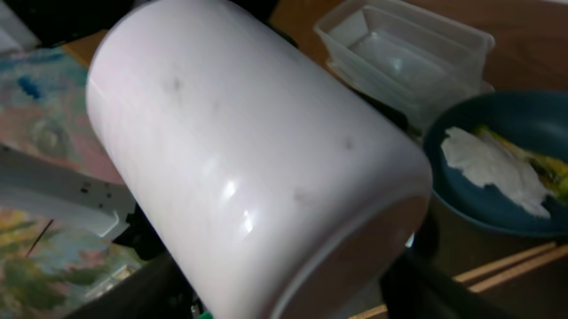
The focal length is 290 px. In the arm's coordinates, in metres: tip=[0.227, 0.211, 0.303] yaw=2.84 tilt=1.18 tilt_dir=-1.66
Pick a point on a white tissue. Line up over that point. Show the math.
White tissue: at (490, 167)
Going straight down, the gripper lands at: (280, 263)
Offset right in the picture ≈ 0.146 m
Offset up in the picture ≈ 0.183 m
Picture right, in the arm's axes = (cos(yaw), sin(yaw)) = (cos(2.84), sin(2.84)) = (-0.955, 0.297)
Picture up, in the arm's axes = (-sin(yaw), cos(yaw)) = (-0.297, -0.955)
Move = offset right × picture right + offset up × picture up = 0.146 × (-0.955, 0.297) + 0.183 × (-0.297, -0.955) = (-0.194, -0.131) m
Target = tip + move = (0.227, 0.211) + (-0.194, -0.131) = (0.033, 0.080) m
Length of the move = √((-0.194)² + (-0.131)²) = 0.234 m
Already lined up (within 0.02 m)? 0.234 ≥ 0.02, so no
